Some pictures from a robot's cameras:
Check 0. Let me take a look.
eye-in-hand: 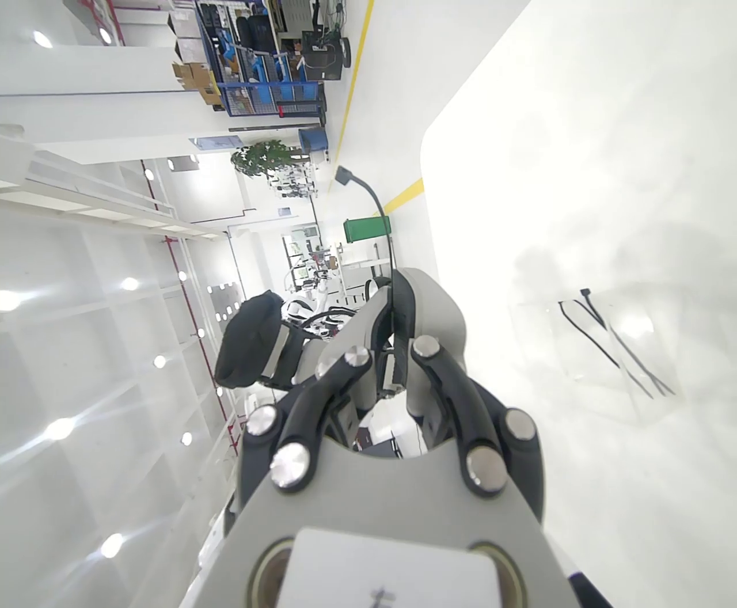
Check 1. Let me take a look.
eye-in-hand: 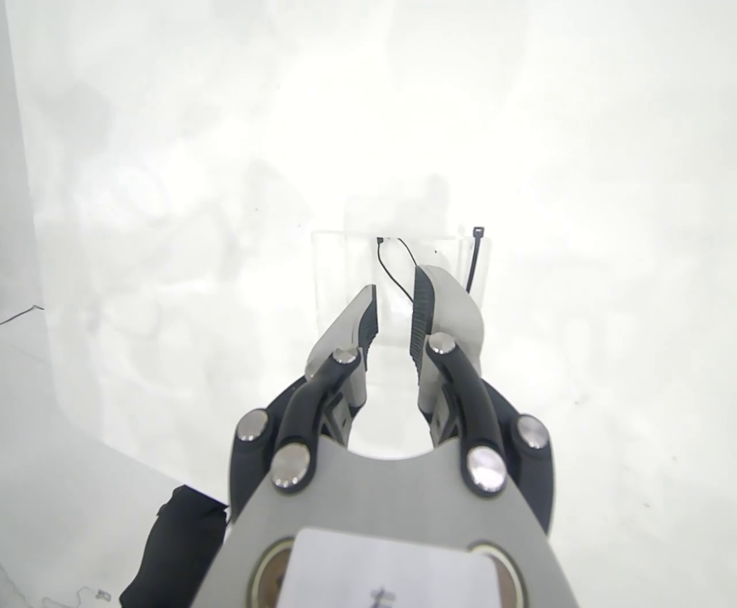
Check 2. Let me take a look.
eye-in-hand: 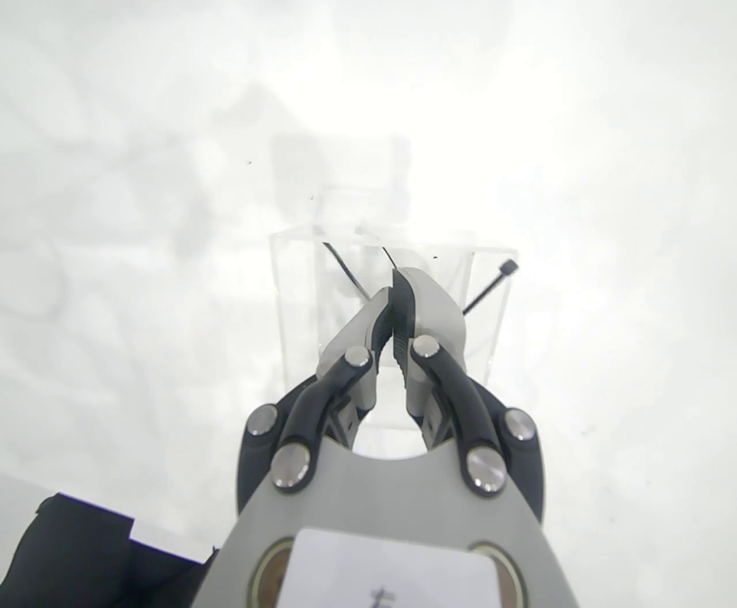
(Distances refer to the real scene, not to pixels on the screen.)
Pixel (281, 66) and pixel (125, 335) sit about 0.6 feet from each other.
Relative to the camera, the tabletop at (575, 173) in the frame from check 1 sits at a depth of 0.5 feet.
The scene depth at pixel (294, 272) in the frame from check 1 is 0.6 feet.
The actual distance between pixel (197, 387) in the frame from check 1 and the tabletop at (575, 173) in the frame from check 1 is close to 1.1 feet.
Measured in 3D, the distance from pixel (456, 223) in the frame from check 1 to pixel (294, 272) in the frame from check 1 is 0.4 feet.
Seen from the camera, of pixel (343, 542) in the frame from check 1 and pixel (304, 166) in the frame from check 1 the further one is pixel (304, 166) in the frame from check 1.
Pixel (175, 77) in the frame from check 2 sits 0.4 feet from the camera.
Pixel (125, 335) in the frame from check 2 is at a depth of 0.5 feet.
